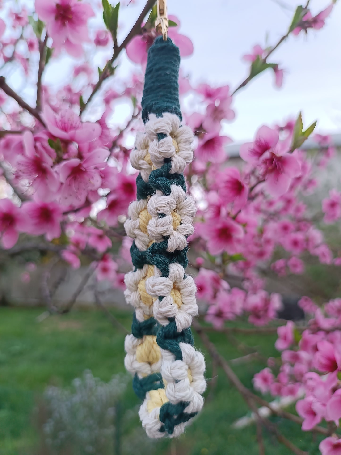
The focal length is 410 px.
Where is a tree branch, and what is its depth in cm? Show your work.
Location: (41, 70)
Edges: (37, 110), (45, 33)
Size in the image = √((45 - 37)² + (110 - 33)²) = 77 px
Real size ≈ 4.6 cm
Depth = focal length · real size / size in the image = 410 · 4.6 / 77 = 24.5 cm
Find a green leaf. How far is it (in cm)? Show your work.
Location: (300, 133)
Edges: (292, 151), (301, 114)
Size in the image = √((301 - 292)² + (151 - 114)²) = 38 px
Real size ≈ 2.1 cm
Depth = focal length · real size / size in the image = 410 · 2.1 / 38 = 22.7 cm
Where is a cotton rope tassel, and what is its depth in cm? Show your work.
Location: (162, 258)
Edges: (160, 37), (168, 435)
Size in the image = √((168 - 160)² + (435 - 37)²) = 398 px
Real size ≈ 15.6 cm
Depth = focal length · real size / size in the image = 410 · 15.6 / 398 = 16.1 cm
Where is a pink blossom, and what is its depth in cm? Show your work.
Location: (38, 168)
Edges: (23, 133), (51, 199)
Size in the image = √((51 - 23)² + (199 - 133)²) = 72 px
Real size ≈ 3.5 cm
Depth = focal length · real size / size in the image = 410 · 3.5 / 72 = 19.9 cm
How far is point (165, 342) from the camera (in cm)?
15.2
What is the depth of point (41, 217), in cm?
24.6
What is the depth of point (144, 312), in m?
0.168
